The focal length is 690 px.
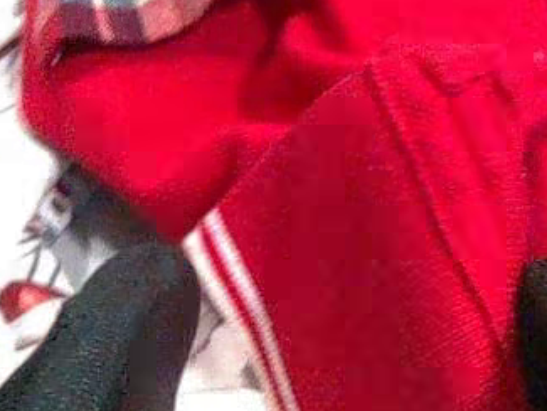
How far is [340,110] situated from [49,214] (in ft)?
0.314

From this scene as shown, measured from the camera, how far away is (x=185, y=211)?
0.151m

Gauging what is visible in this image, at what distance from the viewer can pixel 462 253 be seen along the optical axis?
0.090 m

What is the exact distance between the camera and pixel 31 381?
0.067 meters

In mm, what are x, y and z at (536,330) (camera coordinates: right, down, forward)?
(34, 16, 87)

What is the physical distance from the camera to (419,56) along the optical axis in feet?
0.334

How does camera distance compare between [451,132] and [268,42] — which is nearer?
[451,132]

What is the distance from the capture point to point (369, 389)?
0.099m

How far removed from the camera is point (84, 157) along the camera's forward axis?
16.9cm

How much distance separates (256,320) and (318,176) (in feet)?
0.091

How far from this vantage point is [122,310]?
8.0 cm

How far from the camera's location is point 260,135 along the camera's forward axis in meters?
0.138

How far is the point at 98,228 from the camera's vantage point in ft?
0.570

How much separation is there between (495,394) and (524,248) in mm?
22

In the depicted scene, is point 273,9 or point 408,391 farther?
point 273,9

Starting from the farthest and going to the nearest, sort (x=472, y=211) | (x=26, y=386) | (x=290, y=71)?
(x=290, y=71)
(x=472, y=211)
(x=26, y=386)

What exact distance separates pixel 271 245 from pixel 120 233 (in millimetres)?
69

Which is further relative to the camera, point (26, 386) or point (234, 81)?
point (234, 81)

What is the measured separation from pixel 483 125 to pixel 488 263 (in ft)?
0.068

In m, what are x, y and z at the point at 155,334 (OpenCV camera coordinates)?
(-0.014, 0.016, 0.083)

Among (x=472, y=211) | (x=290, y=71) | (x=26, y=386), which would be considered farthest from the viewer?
(x=290, y=71)

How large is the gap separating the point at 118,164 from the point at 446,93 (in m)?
0.086

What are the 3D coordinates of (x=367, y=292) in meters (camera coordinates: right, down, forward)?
(0.014, 0.013, 0.100)
